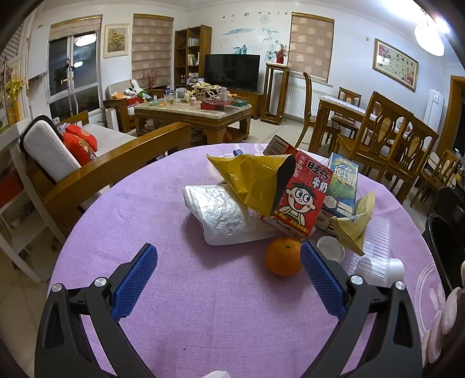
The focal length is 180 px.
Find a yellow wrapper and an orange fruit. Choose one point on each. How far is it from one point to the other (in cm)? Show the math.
Yellow wrapper: pixel (259, 180), depth ≈ 16.9 cm
Orange fruit: pixel (283, 252), depth ≈ 15.2 cm
Difference in the image plane ≈ 6.9 cm
Depth difference = 16.9 - 15.2 = 1.7 cm
Distance = sqrt(difference in the image plane^2 + depth difference^2) = sqrt(6.9^2 + 1.7^2) = 7.1 cm
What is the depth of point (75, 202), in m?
0.515
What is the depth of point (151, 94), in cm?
265.9
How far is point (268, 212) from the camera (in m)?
0.160
